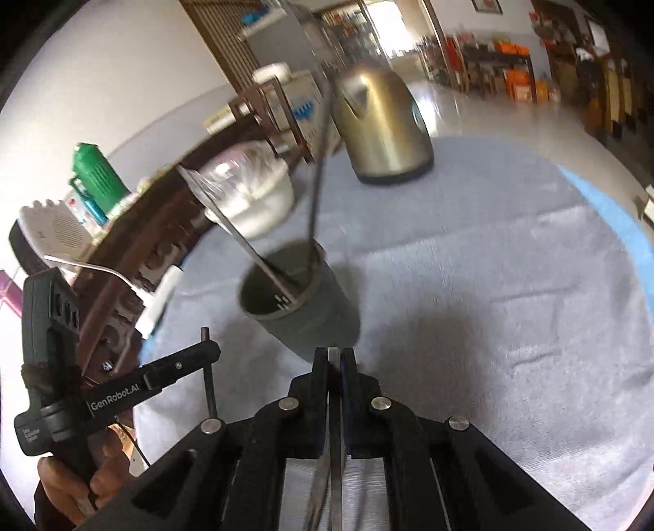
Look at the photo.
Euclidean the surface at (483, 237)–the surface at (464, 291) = 85 mm
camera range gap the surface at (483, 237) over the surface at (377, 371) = 41 mm
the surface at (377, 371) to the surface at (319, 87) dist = 2687 mm
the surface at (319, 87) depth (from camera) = 1912 mm
